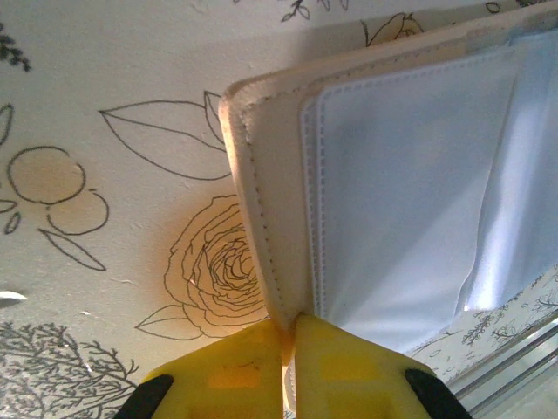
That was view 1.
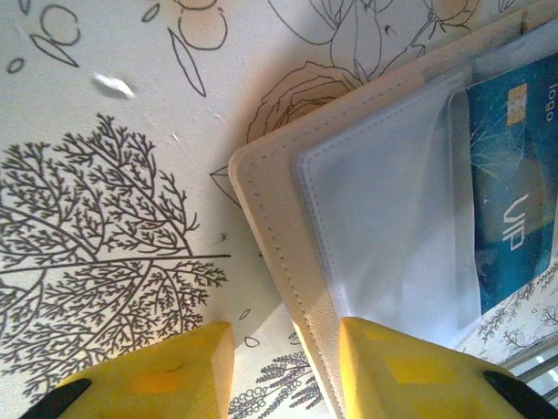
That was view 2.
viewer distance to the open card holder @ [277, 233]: 8.3 cm.
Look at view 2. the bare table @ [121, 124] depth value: 6.8 cm.
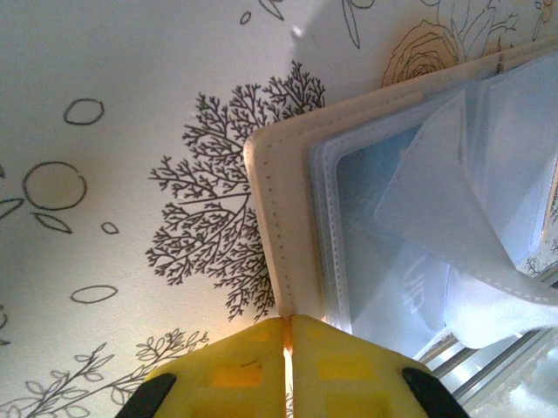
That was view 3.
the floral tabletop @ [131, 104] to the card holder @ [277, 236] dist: 4.0 cm.
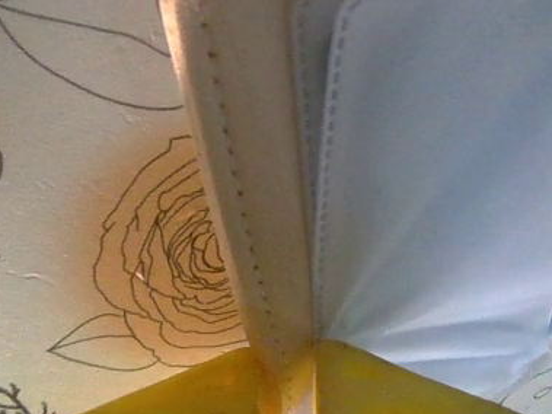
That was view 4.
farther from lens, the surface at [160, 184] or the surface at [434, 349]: The surface at [434, 349].
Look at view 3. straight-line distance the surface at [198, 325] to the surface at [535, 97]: 14.1 cm.
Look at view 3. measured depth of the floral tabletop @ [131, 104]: 6.1 cm.
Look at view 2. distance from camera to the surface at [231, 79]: 7.5 cm.
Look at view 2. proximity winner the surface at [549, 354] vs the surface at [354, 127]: The surface at [354, 127].
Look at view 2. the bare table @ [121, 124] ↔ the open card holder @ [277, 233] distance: 4.0 cm.
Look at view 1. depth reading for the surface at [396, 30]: 7.3 cm.
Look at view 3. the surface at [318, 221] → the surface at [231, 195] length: 2.2 cm.
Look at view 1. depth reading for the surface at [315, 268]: 8.2 cm.
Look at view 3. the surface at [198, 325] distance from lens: 8.3 cm.
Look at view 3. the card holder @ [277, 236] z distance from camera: 7.9 cm.
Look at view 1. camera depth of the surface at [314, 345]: 7.3 cm.
